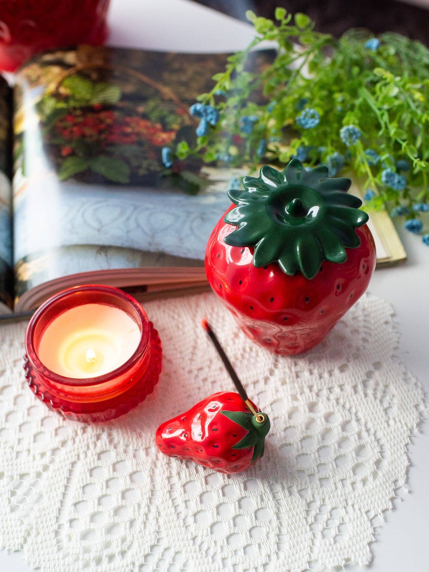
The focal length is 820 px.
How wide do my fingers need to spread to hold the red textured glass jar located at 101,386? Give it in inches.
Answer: That'd be about 3.4 inches.
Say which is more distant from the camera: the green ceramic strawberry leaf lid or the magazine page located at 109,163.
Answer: It would be the magazine page.
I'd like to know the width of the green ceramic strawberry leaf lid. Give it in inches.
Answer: My estimate is 3.2 inches.
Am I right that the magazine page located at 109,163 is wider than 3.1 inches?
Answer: Yes
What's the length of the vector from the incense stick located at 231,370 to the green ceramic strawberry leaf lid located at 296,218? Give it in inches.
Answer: The distance is about 4.1 inches.
